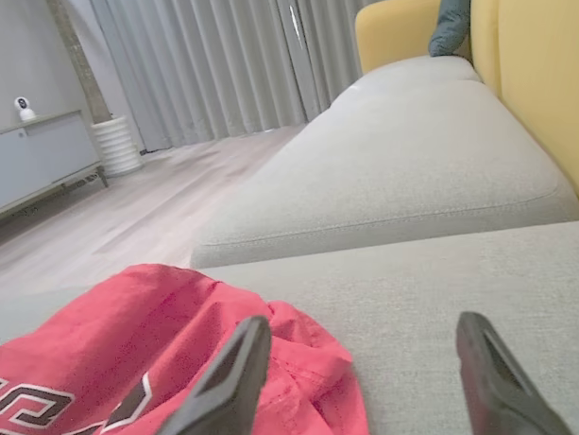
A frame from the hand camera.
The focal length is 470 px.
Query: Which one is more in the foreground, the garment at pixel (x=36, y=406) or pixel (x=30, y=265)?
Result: the garment at pixel (x=36, y=406)
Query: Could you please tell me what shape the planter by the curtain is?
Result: Roughly cylindrical, with ridged sides
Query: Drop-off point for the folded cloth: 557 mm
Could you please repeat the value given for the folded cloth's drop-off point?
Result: The value given for the drop-off point is 557 mm.
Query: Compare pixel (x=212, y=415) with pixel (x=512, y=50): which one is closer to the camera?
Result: pixel (x=212, y=415)
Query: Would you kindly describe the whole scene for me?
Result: The view looks across a light grey sofa with yellow upholstered sides, with a red piece of fabric with black and white markings lying on the seat between two dark gripper fingers. Beyond it are a pale wood-look floor, long grey curtains, a white ridged planter and a grey cabinet with a small white device on top.
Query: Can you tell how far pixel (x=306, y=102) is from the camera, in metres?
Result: 3.96 m
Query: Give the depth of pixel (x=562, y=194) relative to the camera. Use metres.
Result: 0.57 m
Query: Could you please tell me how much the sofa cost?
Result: I'm sorry, but the sofa's price can't be told from a photo.
